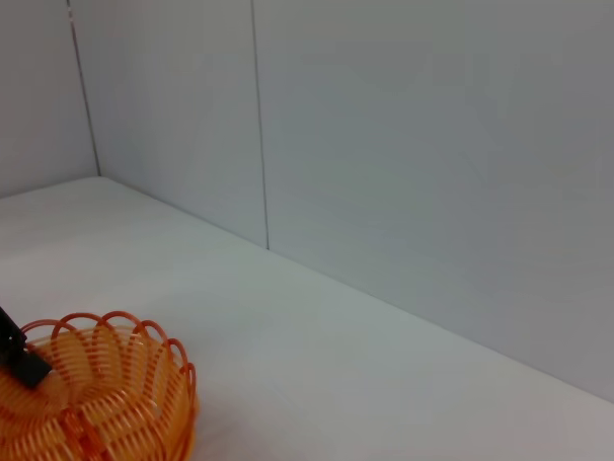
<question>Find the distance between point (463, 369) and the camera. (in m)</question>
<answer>0.454 metres</answer>
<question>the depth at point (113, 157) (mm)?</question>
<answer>866 millimetres</answer>
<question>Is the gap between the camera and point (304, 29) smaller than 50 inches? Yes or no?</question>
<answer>Yes</answer>
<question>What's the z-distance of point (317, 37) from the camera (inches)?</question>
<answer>20.0 inches</answer>
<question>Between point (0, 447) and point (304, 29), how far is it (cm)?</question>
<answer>37.7 centimetres</answer>
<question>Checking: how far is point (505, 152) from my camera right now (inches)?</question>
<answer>16.4 inches</answer>
